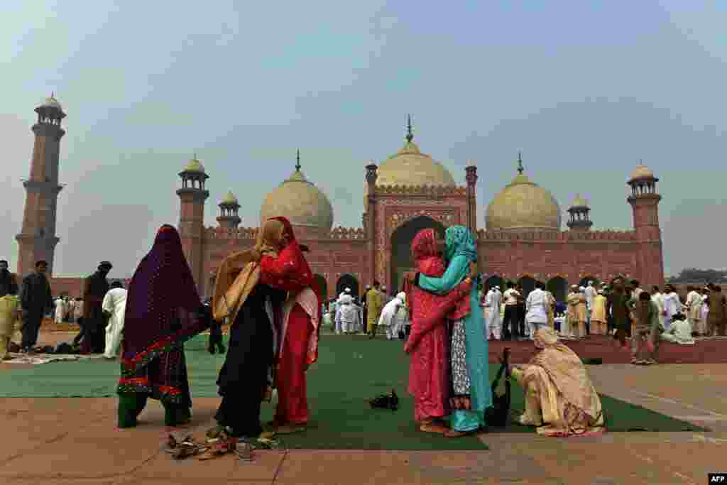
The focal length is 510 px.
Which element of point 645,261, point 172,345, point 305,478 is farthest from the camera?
point 645,261

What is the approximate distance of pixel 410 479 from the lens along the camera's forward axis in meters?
2.16

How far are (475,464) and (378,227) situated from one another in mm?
23428

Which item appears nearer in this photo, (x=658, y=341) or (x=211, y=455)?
(x=211, y=455)

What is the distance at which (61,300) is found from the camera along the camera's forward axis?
63.4ft

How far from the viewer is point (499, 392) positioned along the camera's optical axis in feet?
15.6

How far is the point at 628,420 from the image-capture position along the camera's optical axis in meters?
3.44

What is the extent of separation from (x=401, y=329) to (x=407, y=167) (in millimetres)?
19724

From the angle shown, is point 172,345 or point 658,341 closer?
point 172,345

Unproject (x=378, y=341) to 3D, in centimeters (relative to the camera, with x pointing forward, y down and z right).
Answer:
(1173, 229, 34)

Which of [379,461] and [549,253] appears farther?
[549,253]

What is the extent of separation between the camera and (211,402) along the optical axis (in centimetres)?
410

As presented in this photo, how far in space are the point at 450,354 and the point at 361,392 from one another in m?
1.62

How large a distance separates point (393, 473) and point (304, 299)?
134 centimetres

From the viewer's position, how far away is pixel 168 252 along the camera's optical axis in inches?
134

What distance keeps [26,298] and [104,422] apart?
581cm

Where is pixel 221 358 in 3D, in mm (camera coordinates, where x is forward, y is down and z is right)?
(7770, 1780, -2179)

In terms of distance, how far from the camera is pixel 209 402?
4.10 m

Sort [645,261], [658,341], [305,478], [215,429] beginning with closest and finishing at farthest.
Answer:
[305,478] → [215,429] → [658,341] → [645,261]

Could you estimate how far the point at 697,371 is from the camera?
6.49m

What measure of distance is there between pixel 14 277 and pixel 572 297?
11.3 meters

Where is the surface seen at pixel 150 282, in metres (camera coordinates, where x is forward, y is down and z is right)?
(3.34, 0.26, -1.41)

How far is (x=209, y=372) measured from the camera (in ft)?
19.9
